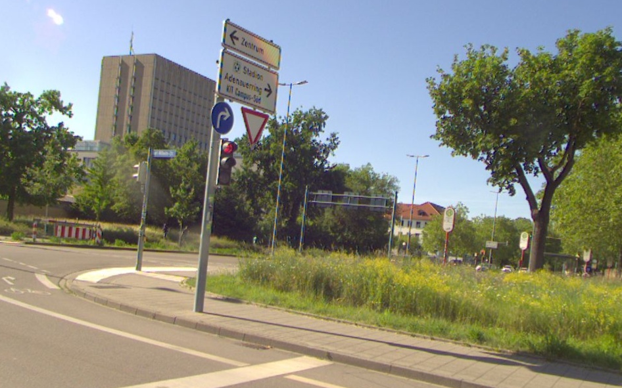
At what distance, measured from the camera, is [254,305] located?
13740 millimetres

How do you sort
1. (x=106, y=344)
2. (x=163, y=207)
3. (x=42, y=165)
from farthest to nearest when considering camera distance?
(x=163, y=207), (x=42, y=165), (x=106, y=344)

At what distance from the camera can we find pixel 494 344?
11.4 metres

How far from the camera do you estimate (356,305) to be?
1447 centimetres

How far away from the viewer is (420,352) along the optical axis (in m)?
10.5

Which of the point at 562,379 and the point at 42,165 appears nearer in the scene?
the point at 562,379

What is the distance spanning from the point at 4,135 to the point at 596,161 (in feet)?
146

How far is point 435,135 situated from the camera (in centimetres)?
2748

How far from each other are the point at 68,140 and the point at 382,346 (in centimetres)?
4810

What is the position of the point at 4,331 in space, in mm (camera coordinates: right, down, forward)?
(-4051, 1739, 8210)

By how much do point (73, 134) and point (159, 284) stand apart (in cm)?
4072

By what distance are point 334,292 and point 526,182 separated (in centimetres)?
1515

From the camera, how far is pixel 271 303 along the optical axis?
45.0 ft

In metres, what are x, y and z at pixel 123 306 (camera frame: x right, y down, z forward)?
(-3.57, 2.05, 11.98)

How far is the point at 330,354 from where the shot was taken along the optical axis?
31.3 feet

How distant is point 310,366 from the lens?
8787mm

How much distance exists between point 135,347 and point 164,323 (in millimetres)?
2561

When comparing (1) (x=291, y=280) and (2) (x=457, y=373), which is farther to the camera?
(1) (x=291, y=280)

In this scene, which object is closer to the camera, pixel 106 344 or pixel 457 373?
pixel 106 344

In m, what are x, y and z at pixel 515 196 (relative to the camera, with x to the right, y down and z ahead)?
(8.06, 0.15, 26.35)

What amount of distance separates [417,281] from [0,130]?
44385mm

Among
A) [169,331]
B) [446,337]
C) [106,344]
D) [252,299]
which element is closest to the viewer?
[106,344]

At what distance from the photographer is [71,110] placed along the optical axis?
55024 mm
